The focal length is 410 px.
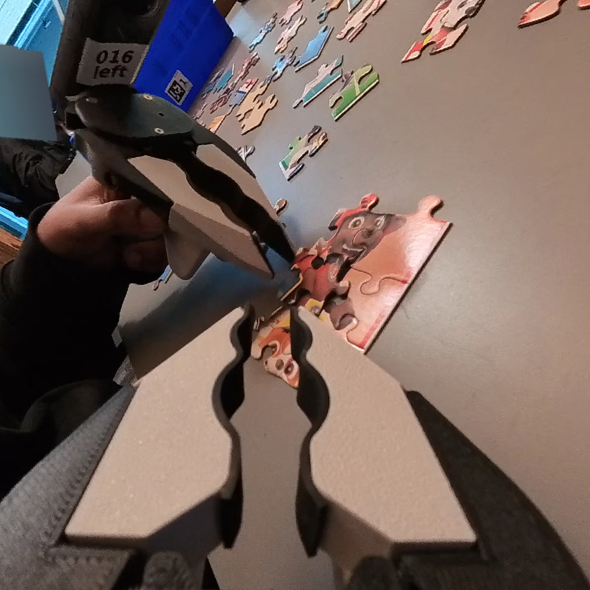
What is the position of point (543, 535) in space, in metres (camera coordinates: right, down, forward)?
(0.039, 0.038, 0.063)

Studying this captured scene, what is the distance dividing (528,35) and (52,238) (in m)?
0.297

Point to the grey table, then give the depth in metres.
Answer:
(576, 226), 0.148 metres

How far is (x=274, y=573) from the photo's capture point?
0.146m

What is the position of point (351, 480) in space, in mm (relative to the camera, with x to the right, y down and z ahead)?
(10, 34, 70)

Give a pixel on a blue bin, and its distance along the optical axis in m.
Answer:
[187,32], 0.661 m

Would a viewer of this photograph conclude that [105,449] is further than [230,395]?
No

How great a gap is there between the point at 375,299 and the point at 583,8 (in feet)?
0.505

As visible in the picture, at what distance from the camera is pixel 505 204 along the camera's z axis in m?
0.173

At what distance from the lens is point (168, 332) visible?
1.055 ft

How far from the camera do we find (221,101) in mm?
560

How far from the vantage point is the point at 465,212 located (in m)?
0.185

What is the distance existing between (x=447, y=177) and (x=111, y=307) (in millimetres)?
265

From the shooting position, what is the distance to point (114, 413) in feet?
0.269

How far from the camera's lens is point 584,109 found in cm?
17.4

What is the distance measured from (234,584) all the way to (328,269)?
0.514 feet

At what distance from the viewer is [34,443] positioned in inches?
9.93
